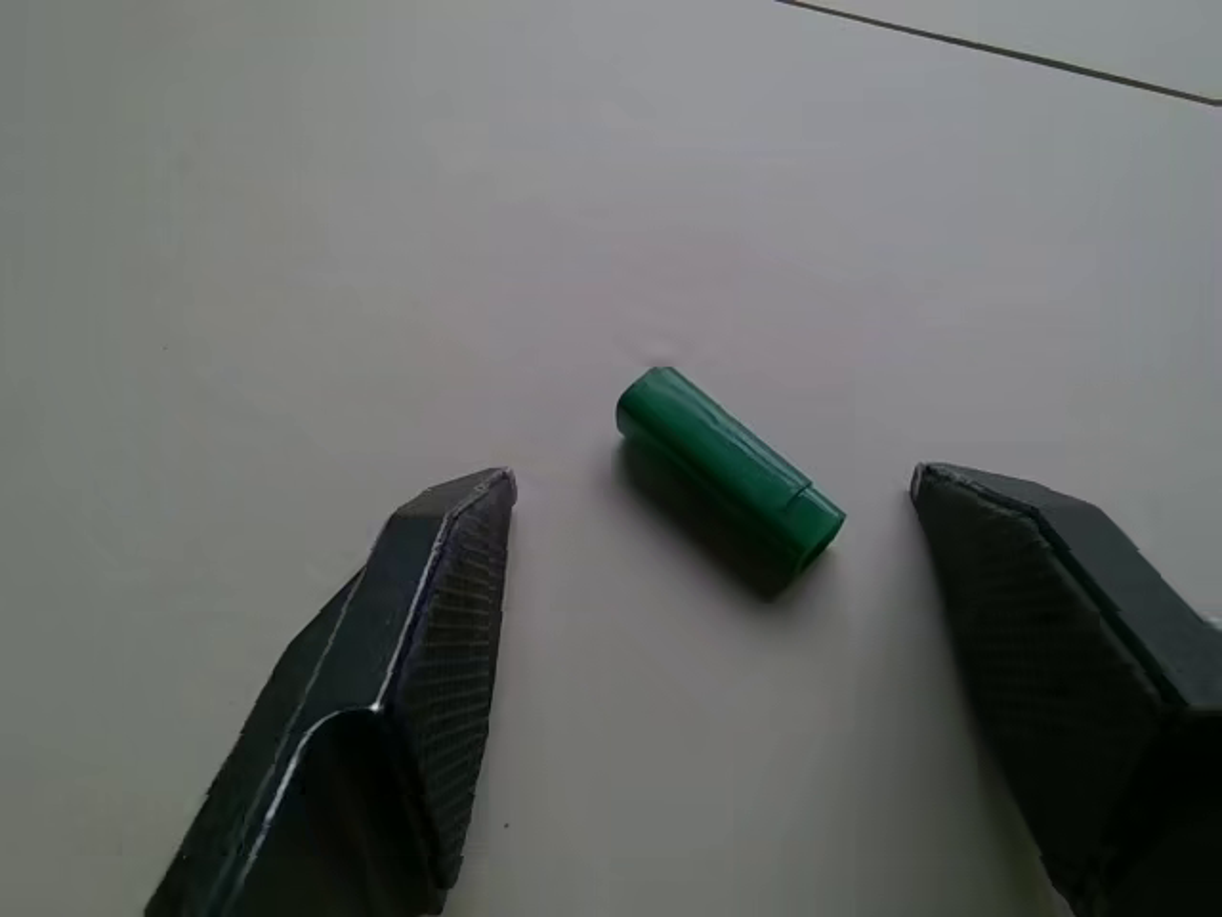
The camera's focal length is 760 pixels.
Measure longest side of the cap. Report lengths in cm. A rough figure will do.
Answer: 3 cm.
